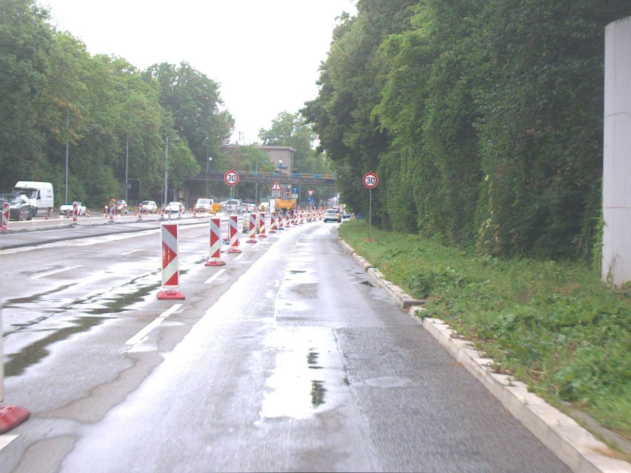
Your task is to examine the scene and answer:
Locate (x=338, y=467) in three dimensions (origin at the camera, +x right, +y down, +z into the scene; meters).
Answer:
(0.14, 1.39, 8.20)

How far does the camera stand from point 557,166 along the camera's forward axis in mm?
33545

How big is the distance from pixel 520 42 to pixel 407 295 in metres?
9.82

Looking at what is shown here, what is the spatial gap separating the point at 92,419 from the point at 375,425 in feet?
6.60

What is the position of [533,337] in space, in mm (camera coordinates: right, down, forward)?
(2266, 1043, 14050)

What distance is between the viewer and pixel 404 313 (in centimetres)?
2015

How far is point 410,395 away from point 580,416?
7.12ft

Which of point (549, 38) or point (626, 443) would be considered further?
point (549, 38)

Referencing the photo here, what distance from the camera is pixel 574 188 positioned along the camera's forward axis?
31.9 m

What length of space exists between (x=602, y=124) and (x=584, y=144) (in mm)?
3550

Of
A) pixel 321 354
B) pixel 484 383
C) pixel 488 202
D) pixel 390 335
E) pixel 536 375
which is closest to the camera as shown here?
pixel 536 375

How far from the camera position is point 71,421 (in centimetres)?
967

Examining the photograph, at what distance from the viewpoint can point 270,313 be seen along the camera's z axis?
63.8 feet

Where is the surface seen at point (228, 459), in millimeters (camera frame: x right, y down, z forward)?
(-544, 1384, 8436)

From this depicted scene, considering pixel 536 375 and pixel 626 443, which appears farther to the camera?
pixel 536 375

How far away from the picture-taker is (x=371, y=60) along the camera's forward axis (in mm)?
63828

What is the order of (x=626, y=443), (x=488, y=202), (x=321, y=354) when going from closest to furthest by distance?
(x=626, y=443) < (x=321, y=354) < (x=488, y=202)

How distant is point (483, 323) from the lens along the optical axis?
16.1 m

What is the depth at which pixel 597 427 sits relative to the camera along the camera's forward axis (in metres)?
8.99

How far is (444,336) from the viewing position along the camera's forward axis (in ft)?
53.1

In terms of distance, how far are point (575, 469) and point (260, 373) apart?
510 cm

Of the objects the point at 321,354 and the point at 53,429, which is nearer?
the point at 53,429

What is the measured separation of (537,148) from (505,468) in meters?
21.8
